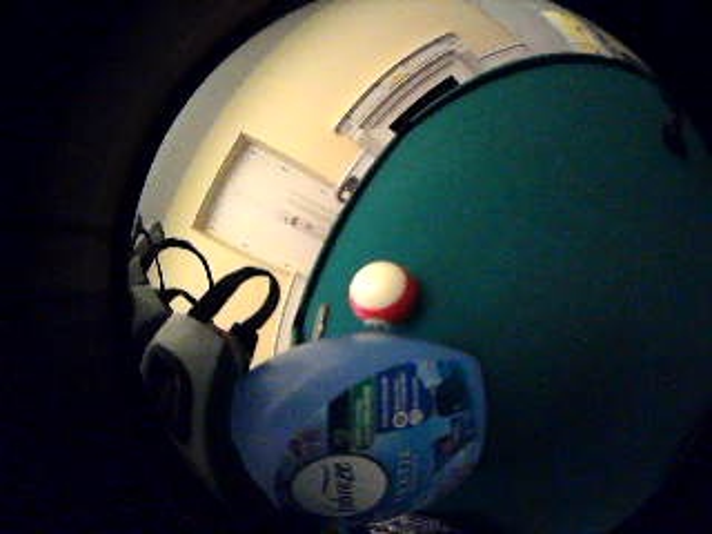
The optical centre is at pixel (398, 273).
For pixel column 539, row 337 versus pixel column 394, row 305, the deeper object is pixel column 394, row 305.
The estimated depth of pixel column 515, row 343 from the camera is 8cm.
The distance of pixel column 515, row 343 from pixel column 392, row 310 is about 9cm.
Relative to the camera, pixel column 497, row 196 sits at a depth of 13cm.
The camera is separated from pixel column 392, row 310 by 13cm.
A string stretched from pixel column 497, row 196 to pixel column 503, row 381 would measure 15cm.
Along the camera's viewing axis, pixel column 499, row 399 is 7cm out.
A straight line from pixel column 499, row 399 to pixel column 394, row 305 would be 10cm long.
